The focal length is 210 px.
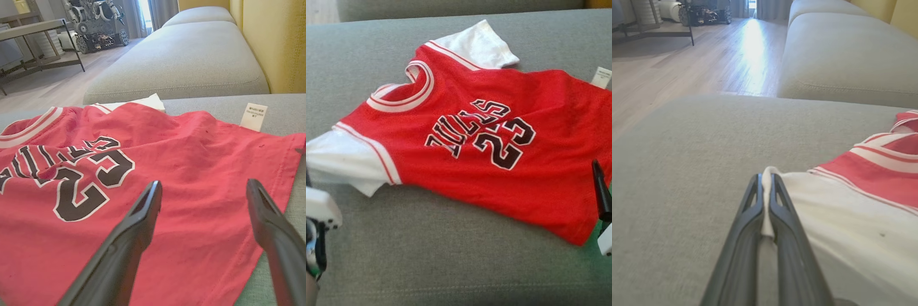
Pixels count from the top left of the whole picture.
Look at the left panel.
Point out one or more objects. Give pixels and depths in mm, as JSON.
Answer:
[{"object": "red hem", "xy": [244, 266], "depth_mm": 133}]

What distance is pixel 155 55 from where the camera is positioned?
0.778 meters

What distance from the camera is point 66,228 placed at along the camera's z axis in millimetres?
197

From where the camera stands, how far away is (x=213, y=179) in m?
0.199

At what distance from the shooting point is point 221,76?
1.851 feet

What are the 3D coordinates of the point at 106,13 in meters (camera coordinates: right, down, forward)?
(-0.589, -1.844, 3.084)

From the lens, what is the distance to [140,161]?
0.754 feet

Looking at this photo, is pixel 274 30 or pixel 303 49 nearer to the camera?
pixel 303 49

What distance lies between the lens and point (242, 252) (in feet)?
0.457

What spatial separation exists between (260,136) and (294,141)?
0.037 m

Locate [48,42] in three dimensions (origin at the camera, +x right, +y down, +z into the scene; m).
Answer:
(-1.282, -1.380, 3.042)

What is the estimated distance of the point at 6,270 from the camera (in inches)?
7.23

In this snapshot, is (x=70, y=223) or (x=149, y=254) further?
(x=70, y=223)

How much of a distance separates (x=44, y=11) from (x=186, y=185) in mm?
4023

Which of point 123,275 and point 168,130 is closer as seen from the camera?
point 123,275

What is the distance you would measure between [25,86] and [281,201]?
8.265ft

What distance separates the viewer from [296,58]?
0.429 metres

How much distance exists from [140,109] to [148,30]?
12.087 feet
